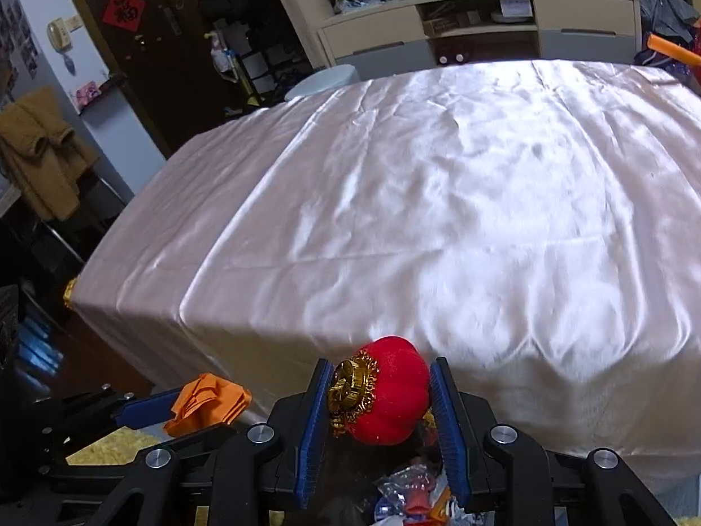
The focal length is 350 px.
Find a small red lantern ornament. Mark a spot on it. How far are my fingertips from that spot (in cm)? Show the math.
Where the fingertips would meet: at (381, 382), depth ≈ 12.9 cm
Small red lantern ornament: at (387, 391), depth ≈ 10.3 cm
Forward = object depth − fingertip depth = 10.3 − 12.9 = -2.6 cm
Right of the fingertips ≈ 0.2 cm
Down from the fingertips ≈ -0.5 cm
Straight-line distance = √(forward² + right² + down²) = √((-2.6)² + 0.2² + (-0.5)²) = 2.7 cm
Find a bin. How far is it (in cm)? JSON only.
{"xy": [408, 512], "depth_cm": 42.4}
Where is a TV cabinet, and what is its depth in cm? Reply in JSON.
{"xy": [481, 20], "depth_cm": 121.2}
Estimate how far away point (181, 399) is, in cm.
16.6
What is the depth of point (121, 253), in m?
0.450
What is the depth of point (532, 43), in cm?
119.4
